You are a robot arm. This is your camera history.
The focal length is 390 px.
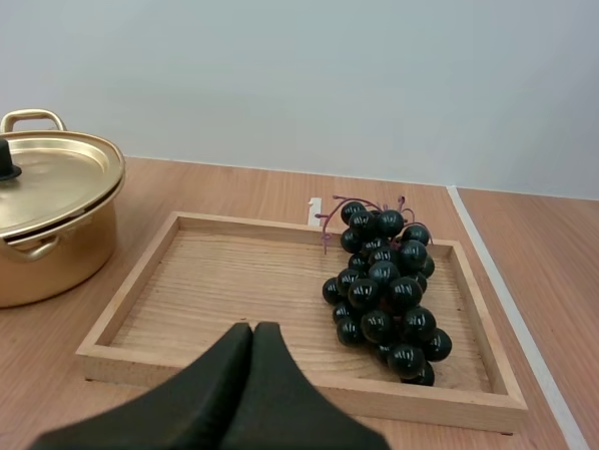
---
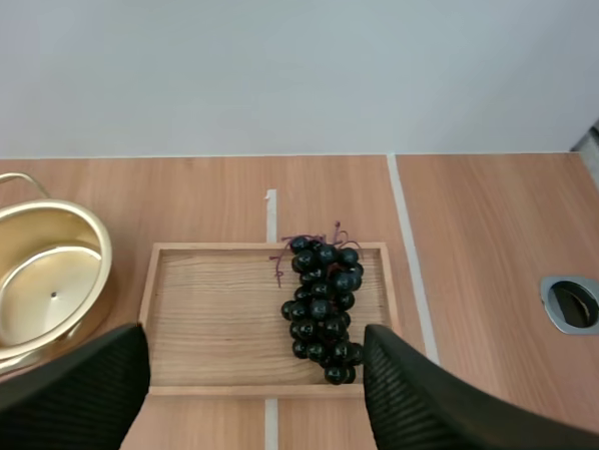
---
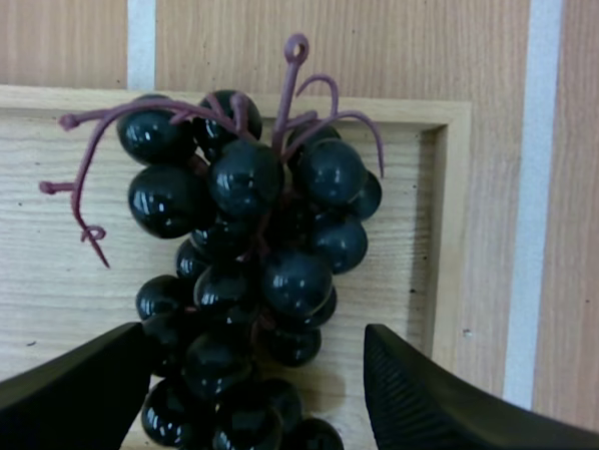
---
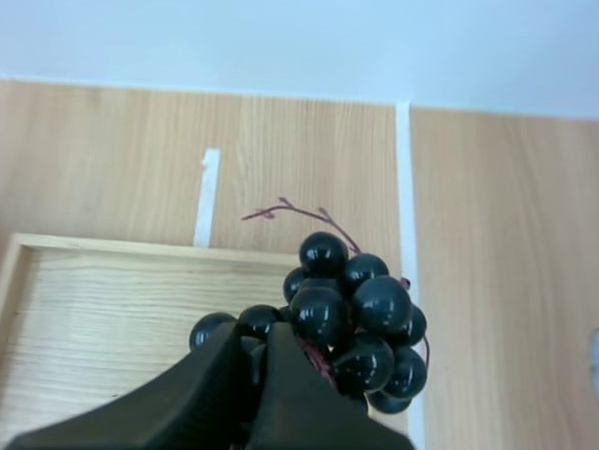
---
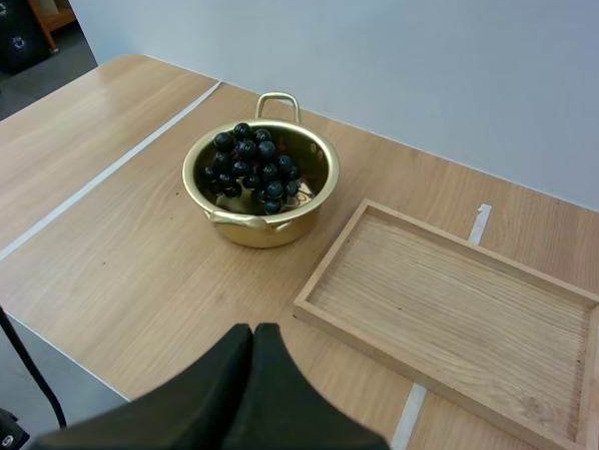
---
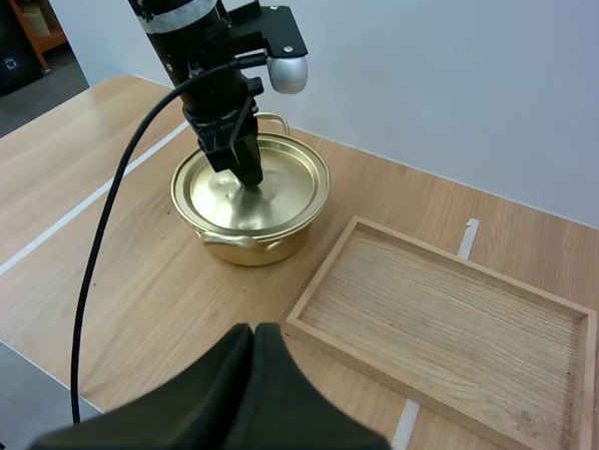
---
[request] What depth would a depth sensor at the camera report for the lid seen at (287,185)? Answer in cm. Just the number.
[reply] 41.5
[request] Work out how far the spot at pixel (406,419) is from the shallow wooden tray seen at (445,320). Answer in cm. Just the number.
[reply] 10.6
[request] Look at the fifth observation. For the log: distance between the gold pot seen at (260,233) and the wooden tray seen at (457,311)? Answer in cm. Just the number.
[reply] 20.7
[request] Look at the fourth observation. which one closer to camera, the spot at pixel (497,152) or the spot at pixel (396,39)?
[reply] spot at pixel (396,39)
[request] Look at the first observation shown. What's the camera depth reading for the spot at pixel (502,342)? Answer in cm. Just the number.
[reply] 28.1
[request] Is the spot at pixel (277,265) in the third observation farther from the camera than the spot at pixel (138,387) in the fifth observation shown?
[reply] No.
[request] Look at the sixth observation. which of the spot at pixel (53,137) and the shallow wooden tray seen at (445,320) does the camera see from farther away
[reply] spot at pixel (53,137)
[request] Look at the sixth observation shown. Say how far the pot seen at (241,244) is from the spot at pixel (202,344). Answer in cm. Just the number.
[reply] 10.8
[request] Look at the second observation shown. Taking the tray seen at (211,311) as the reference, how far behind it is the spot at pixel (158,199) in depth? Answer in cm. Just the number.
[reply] 8.5
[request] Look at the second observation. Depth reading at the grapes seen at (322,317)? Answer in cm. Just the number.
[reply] 35.8
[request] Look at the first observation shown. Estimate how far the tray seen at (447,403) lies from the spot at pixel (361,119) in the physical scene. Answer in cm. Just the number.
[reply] 31.7
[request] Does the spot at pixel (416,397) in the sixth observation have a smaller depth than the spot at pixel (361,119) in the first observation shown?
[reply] Yes.
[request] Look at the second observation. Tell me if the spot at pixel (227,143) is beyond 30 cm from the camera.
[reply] Yes.
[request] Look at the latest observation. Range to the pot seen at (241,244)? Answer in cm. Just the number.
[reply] 34.9
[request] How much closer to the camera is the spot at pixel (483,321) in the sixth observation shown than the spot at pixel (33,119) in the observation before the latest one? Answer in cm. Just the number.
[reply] 19.9
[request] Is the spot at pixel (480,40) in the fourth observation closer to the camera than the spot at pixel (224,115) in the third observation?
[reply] No.
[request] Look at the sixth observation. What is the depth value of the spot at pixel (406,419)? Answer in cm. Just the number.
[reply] 32.7
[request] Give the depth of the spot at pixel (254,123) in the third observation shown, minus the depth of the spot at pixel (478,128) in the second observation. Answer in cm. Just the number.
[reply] -38.6
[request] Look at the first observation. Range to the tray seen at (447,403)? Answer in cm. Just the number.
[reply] 21.6
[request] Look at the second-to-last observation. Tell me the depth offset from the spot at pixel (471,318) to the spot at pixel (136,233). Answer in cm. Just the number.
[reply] 7.3
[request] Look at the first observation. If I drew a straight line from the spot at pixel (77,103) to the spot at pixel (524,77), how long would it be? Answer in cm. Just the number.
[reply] 50.1
